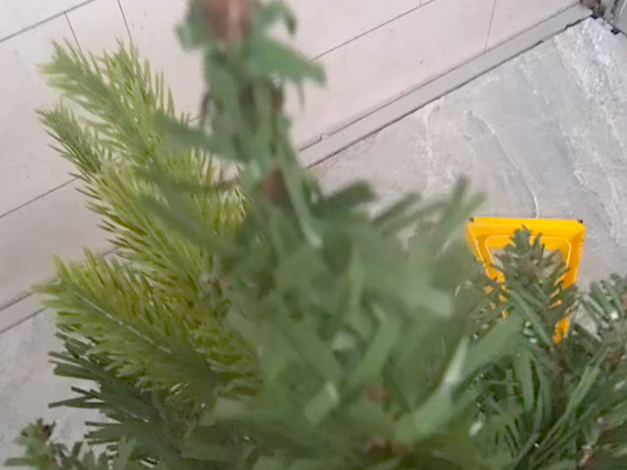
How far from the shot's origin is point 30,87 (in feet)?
1.40

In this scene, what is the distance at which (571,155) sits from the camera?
551 millimetres

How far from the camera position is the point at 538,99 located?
1.941ft

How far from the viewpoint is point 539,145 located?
55.9 cm

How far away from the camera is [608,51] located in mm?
624
